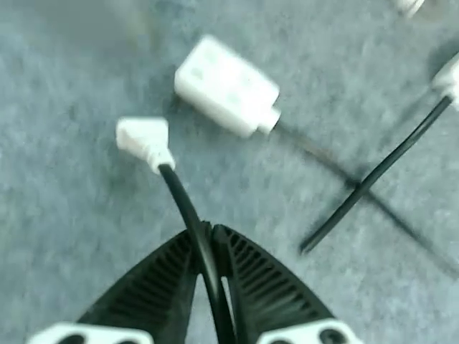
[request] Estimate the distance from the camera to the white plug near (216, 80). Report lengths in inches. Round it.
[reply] 6 inches
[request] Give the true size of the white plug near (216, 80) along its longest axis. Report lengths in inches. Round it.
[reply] 2 inches
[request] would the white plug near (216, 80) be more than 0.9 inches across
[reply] yes
